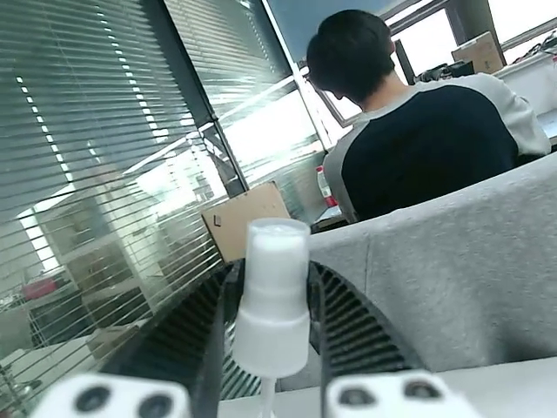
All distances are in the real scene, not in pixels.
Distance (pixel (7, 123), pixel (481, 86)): 81.4 cm
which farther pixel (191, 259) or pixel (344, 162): pixel (191, 259)
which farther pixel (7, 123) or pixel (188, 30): pixel (188, 30)
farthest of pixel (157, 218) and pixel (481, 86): pixel (157, 218)
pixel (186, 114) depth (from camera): 100.2 cm
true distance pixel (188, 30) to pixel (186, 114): 27.9 cm
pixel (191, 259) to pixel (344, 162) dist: 41.5 cm
